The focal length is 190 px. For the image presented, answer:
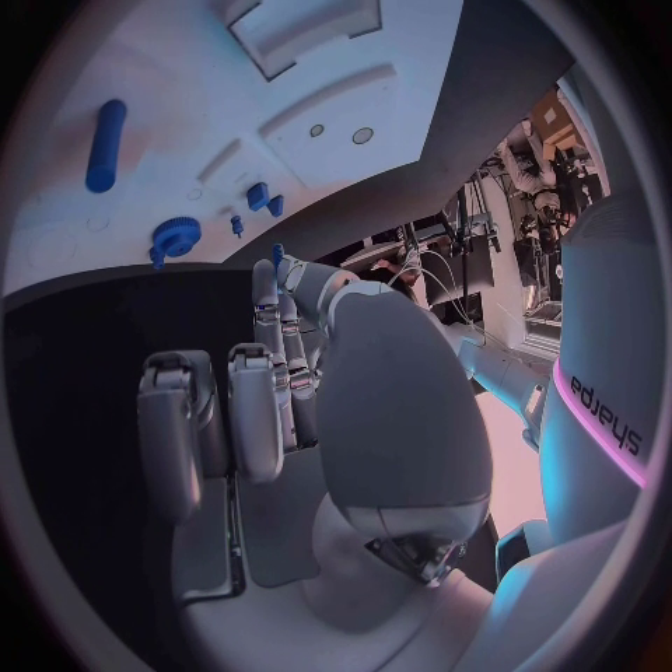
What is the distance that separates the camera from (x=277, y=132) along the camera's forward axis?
11.3 cm

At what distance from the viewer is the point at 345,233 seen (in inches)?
19.63

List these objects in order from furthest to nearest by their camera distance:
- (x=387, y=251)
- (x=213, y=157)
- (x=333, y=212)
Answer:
1. (x=387, y=251)
2. (x=333, y=212)
3. (x=213, y=157)

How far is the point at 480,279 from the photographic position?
1.146 metres

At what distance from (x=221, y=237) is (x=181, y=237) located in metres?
0.086

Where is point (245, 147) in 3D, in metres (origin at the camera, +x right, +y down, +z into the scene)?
(-0.070, -0.125, 0.117)

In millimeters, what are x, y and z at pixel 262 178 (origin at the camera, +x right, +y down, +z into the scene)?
(-70, -129, 160)

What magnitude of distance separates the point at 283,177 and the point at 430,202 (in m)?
0.424

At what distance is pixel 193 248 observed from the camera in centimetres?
22.8

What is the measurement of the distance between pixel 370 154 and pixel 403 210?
0.316m

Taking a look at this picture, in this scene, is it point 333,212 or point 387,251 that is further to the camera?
point 387,251

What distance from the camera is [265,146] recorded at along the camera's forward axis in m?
0.124

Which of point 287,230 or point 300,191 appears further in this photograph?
point 287,230

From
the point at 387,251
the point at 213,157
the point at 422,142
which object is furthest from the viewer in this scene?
the point at 387,251

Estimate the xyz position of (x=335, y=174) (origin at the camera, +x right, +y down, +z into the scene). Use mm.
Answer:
(6, -162, 203)

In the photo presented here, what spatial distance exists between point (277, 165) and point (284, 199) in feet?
0.224

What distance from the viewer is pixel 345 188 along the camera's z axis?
26.4 cm

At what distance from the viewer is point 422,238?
1.239 m

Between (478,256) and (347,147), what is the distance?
58.84 inches

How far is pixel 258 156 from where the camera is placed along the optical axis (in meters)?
0.131

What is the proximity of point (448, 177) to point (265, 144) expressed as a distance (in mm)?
360

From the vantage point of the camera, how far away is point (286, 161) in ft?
0.495

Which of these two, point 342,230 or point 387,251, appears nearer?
point 342,230
